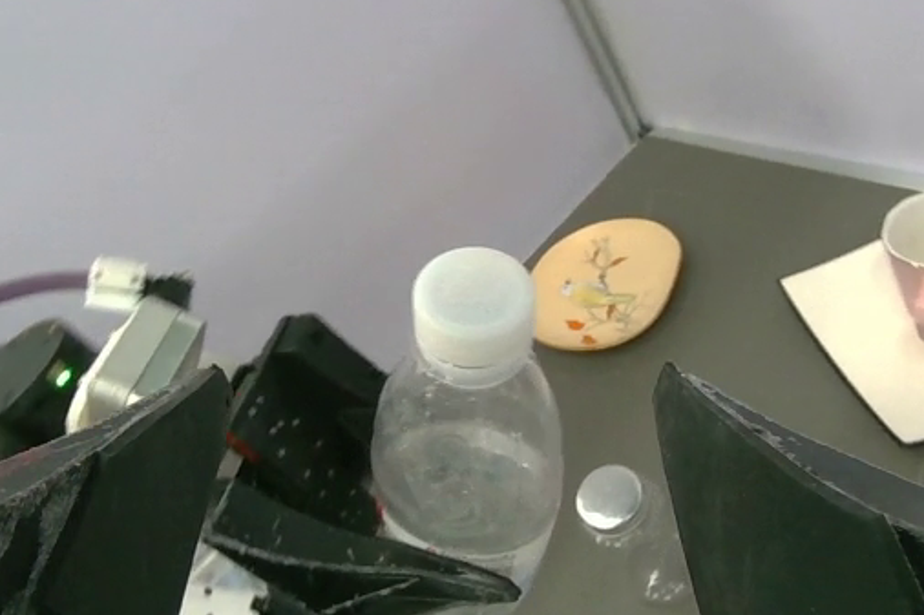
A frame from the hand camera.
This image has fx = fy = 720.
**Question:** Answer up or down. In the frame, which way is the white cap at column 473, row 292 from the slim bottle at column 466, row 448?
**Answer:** Up

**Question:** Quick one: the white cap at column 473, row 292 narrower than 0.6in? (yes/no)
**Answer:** No

